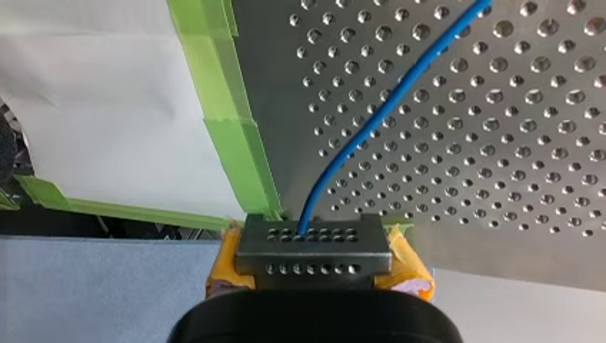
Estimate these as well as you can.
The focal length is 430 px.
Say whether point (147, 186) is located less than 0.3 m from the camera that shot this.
Nope
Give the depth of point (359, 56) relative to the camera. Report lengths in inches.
10.0 in
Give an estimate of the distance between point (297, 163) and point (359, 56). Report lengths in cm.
10.8 cm
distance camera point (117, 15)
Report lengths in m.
0.290 m
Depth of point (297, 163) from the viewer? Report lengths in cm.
33.5 cm
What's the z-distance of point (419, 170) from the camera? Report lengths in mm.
306 mm
